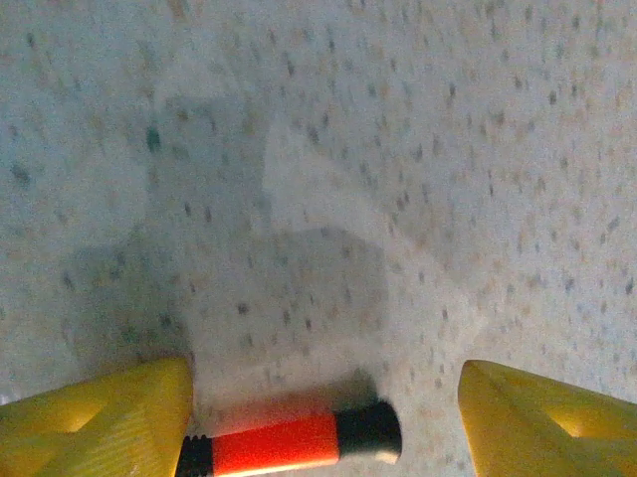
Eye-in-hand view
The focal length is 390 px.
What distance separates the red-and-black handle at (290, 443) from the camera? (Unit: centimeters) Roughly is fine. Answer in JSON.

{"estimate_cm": 10}

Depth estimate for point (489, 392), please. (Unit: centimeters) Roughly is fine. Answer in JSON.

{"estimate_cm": 8}

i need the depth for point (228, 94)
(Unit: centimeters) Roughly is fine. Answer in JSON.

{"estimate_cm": 8}

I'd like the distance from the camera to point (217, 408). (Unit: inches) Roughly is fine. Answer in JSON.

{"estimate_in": 4}

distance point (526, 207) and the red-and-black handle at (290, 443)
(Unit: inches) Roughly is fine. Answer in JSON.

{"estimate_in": 4}

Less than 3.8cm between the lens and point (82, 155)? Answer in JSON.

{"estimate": false}

